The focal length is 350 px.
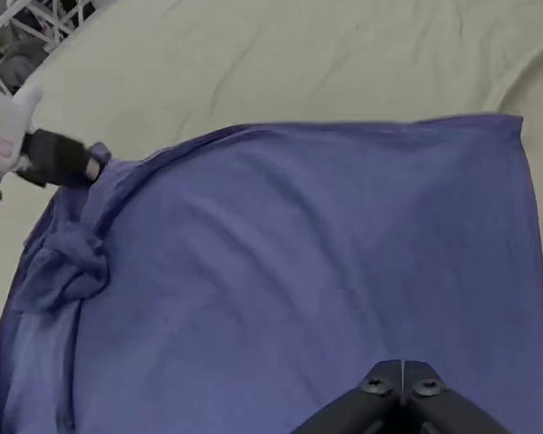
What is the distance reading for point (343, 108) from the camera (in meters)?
0.335

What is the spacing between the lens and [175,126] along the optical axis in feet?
1.406

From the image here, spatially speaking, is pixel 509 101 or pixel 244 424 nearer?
pixel 244 424

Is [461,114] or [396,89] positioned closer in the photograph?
[461,114]

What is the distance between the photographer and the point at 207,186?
0.336 m

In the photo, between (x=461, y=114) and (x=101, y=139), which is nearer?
(x=461, y=114)

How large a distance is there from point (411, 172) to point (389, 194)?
2.7 centimetres

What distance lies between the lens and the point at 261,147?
13.30 inches

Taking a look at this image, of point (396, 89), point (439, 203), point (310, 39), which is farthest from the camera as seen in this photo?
point (310, 39)

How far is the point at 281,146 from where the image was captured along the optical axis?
12.95 inches

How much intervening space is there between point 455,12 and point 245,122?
0.318 meters

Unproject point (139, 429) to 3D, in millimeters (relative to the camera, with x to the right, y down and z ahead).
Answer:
(-114, 156, 237)

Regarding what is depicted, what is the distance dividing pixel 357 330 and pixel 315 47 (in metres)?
0.357

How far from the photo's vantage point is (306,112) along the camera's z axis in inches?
13.81

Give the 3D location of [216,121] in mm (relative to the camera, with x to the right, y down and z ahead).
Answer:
(-66, -106, 400)

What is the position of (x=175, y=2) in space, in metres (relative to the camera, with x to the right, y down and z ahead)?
(-0.283, -0.520, 0.795)

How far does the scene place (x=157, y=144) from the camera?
1.386 feet

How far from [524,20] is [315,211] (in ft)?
1.261

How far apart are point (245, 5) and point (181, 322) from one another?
22.48 inches

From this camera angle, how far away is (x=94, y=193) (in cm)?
40.7

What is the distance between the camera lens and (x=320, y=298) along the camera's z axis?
23.4 cm

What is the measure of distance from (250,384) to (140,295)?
0.433ft

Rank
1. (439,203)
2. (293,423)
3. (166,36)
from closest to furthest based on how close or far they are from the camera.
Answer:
1. (293,423)
2. (439,203)
3. (166,36)
